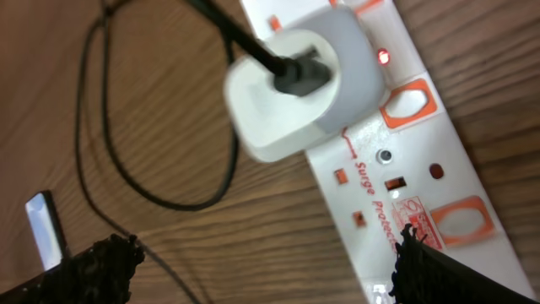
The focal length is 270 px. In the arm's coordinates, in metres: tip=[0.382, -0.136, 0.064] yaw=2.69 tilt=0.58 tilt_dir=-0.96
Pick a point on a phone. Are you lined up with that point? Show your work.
Phone: at (44, 219)
Going straight down, the gripper lands at: (321, 202)
Error right in the picture ≈ -0.400 m
Error up in the picture ≈ -0.106 m
Picture right, in the arm's axes = (cos(yaw), sin(yaw)) = (cos(2.69), sin(2.69)) = (-0.900, 0.436)
Picture up, in the arm's axes = (-sin(yaw), cos(yaw)) = (-0.436, -0.900)
Move = error right · picture right + error up · picture up = -0.400 · (-0.900, 0.436) + (-0.106) · (-0.436, -0.900) = (0.406, -0.079) m
Target = tip + move = (0.382, -0.136) + (0.406, -0.079) = (0.788, -0.215) m
Length of the move = √(0.406² + (-0.079)²) = 0.414 m
Lined up (within 0.02 m)? 0.414 ≥ 0.02, so no
